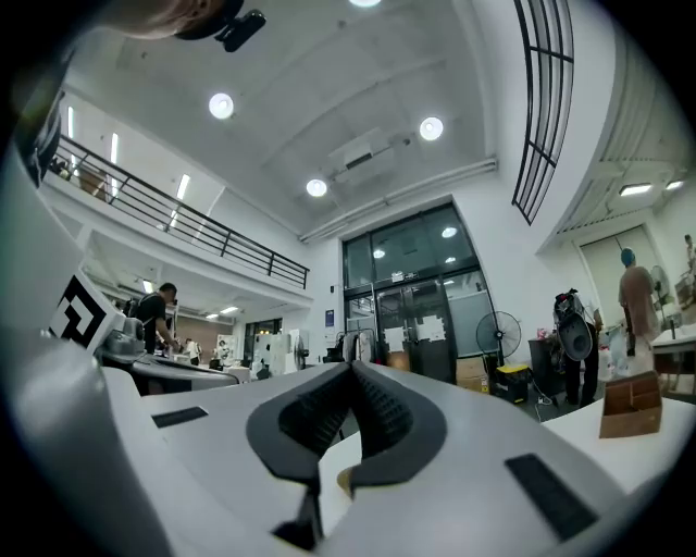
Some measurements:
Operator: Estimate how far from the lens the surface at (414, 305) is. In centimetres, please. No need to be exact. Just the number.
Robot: 402
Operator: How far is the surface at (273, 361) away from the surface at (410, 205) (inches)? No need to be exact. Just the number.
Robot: 263
